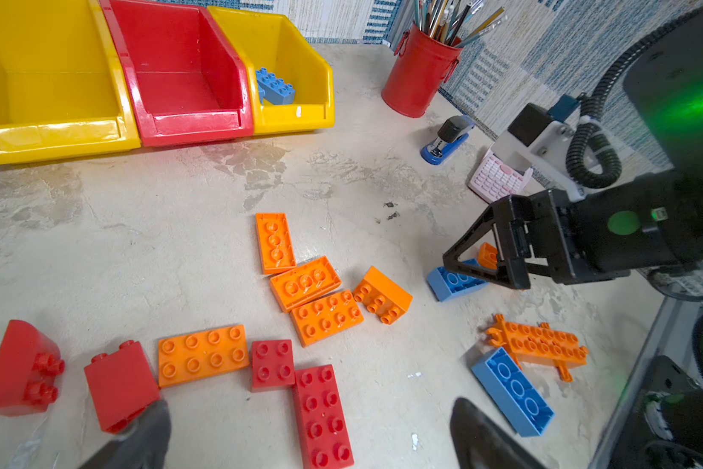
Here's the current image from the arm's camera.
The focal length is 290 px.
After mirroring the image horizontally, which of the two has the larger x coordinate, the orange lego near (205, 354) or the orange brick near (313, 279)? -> the orange lego
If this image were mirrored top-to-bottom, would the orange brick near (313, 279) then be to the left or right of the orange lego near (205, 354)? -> right
